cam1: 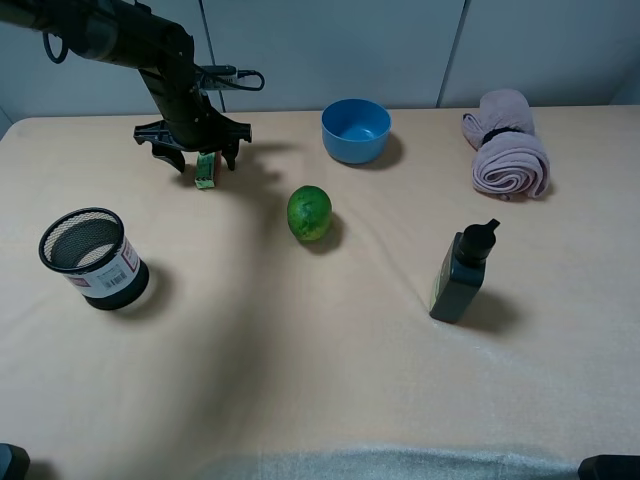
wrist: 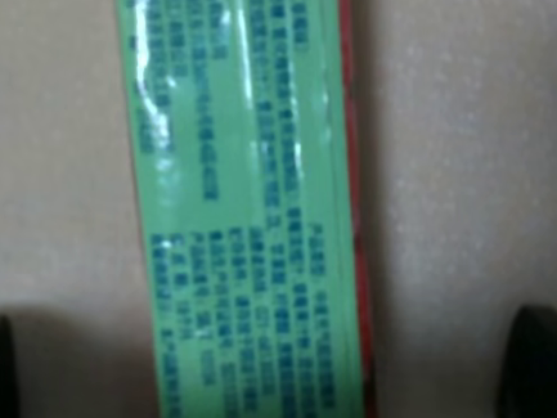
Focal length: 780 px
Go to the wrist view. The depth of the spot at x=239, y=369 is 11.1 cm.
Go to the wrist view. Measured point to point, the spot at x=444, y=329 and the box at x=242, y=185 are 4.4 cm apart.
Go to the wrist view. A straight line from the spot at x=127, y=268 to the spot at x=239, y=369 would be 2.6 cm long.
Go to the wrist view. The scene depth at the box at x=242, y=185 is 10.6 cm.
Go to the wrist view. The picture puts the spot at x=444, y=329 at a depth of 12.7 cm.
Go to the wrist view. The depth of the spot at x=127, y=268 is 12.3 cm.
